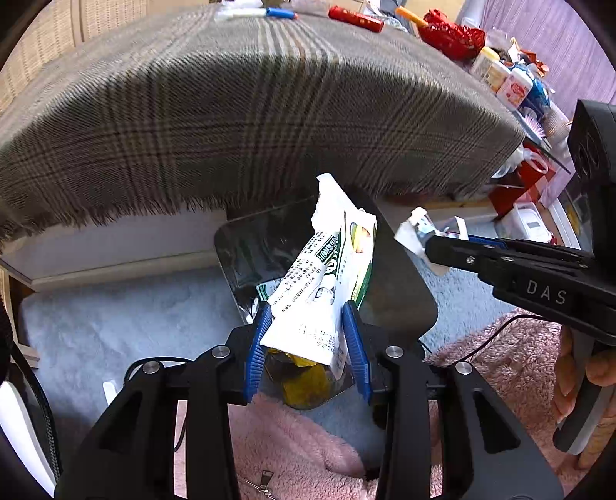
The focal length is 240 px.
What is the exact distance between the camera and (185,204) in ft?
0.760

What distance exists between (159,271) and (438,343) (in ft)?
2.066

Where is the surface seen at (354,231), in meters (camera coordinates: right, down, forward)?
(0.032, -0.012, 0.161)

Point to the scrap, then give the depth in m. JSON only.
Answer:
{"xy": [414, 230], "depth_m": 0.162}

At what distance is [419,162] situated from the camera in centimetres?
26.9

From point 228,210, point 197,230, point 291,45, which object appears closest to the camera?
point 291,45

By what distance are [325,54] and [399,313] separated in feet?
0.812

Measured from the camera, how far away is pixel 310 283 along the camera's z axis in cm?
12.3

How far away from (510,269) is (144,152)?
0.258 meters

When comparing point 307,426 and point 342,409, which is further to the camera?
point 342,409

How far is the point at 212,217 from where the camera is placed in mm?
324

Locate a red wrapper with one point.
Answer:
[355,19]

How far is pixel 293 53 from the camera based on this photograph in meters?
0.125

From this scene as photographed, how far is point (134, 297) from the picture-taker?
0.374 metres

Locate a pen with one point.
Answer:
[266, 14]

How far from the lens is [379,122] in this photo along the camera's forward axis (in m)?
0.197

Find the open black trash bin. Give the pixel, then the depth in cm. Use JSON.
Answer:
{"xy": [246, 246], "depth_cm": 22.4}

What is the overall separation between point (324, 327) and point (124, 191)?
0.735ft

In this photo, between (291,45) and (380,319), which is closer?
(291,45)

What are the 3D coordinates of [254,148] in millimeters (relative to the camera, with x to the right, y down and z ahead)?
(-47, -88, 193)

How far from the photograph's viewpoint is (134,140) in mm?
138

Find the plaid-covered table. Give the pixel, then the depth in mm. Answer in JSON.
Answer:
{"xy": [230, 96], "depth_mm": 138}
